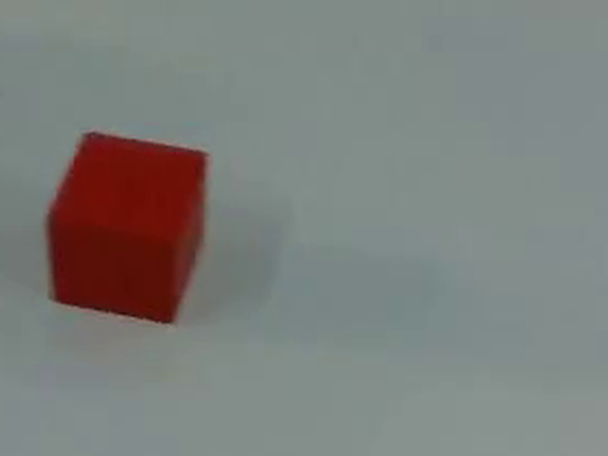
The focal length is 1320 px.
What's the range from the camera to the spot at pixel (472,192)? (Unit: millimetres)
562
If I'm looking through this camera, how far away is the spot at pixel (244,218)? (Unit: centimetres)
54.2
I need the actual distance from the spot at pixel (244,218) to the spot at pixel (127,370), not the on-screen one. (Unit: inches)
3.6
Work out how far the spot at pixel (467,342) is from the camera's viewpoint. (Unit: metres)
0.503
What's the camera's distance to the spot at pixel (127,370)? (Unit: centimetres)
48.2
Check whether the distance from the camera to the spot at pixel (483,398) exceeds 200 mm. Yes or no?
yes
